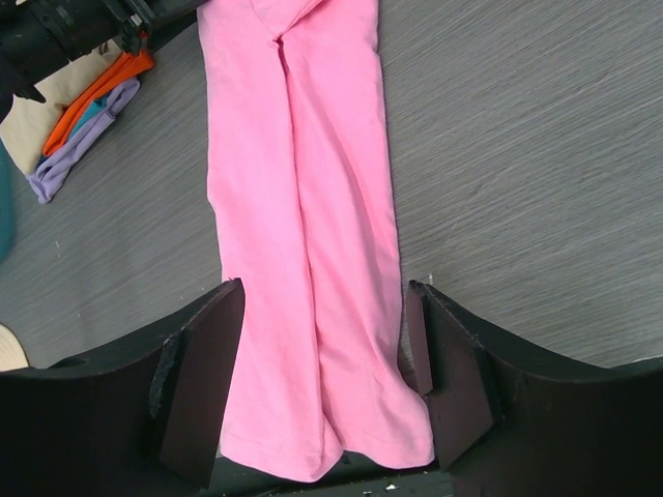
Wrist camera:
Tell me whether the jaws would still fall short of the pink cloth at (300,181) once pushed 9 cm along their axis. (yes/no) Yes
For the pink cloth at (300,181), what's the left/right correction for the gripper? Left 2.8 cm
